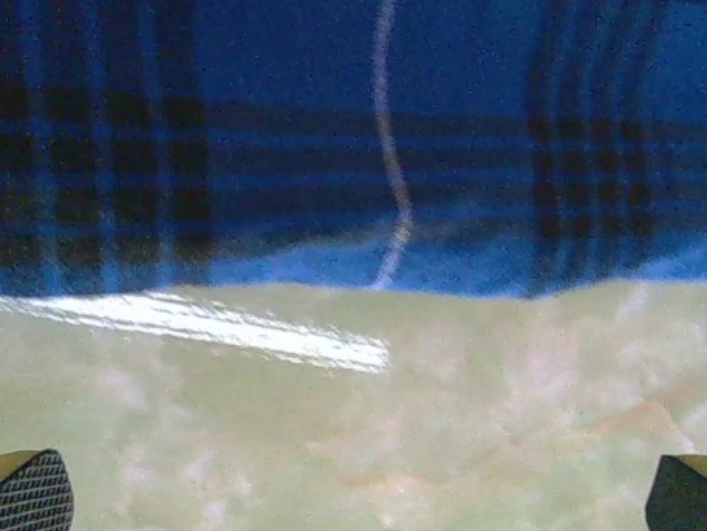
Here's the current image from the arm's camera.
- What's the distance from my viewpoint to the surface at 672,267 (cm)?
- Approx. 18.6cm.
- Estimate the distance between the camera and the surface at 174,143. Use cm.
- Approx. 11.9cm.
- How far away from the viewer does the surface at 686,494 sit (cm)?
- Approx. 8.4cm.
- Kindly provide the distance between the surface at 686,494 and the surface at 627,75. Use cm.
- Approx. 13.0cm.
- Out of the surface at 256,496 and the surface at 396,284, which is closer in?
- The surface at 396,284.
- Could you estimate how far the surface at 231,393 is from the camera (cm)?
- Approx. 17.8cm.
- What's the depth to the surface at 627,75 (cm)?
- Approx. 17.5cm.
